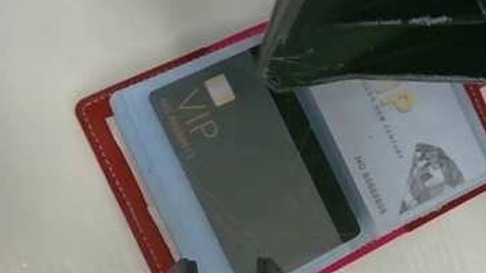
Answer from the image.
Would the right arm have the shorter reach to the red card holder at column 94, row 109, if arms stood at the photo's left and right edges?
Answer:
no
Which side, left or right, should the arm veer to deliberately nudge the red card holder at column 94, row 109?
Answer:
left
